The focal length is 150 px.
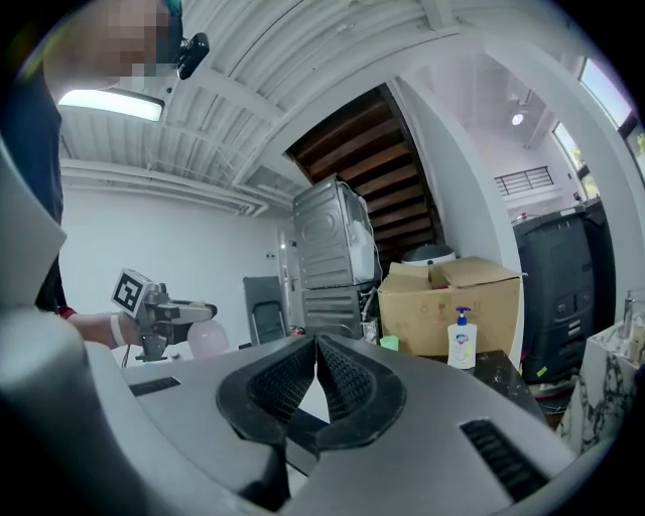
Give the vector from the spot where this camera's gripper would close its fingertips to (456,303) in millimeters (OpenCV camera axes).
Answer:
(446, 103, 290)

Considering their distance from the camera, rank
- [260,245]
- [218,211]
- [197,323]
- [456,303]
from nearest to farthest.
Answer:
[197,323] < [456,303] < [218,211] < [260,245]

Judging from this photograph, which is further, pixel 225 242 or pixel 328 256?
pixel 225 242

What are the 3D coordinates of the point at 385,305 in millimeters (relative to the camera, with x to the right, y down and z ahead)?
(252, 198, 574)

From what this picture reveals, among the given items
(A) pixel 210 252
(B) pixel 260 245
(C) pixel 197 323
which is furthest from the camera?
(B) pixel 260 245

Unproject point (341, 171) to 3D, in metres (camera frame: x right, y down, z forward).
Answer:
(0.222, -1.049, 1.729)

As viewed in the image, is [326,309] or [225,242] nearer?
[326,309]

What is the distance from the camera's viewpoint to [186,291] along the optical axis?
5.026 feet

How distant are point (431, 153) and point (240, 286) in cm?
284.0

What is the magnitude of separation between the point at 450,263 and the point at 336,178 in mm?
967

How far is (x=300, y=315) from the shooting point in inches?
103.26

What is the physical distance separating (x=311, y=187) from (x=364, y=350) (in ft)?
4.201

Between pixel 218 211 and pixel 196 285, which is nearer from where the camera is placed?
pixel 196 285

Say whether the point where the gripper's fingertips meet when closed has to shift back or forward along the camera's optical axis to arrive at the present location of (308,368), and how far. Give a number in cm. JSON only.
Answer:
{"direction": "back", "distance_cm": 2.0}

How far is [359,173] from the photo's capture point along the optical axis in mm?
1600

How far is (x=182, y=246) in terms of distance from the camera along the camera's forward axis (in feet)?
5.224

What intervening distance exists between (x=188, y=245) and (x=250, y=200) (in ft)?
3.503

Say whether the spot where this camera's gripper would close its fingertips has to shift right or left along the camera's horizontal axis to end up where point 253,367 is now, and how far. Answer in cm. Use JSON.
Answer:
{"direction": "left", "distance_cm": 2.4}

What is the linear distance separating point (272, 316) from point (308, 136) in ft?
8.207

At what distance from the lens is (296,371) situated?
0.243ft

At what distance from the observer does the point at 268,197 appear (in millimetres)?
2021

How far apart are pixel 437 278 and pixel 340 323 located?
27.85 inches

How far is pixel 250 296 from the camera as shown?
2039 mm

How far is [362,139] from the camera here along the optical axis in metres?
1.346

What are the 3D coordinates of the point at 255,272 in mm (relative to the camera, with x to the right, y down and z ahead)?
(-1093, 257, 2335)

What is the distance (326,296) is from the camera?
1.070 m

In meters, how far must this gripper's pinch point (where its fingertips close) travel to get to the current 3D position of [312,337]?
0.011
